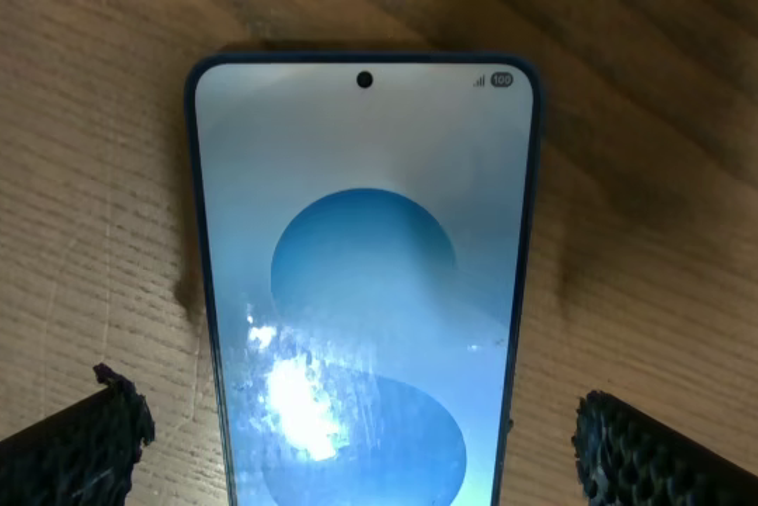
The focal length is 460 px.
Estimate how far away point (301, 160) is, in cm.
9.9
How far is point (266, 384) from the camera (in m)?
0.12
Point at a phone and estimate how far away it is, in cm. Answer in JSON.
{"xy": [365, 152], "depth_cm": 9.9}
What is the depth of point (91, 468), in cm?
8.1
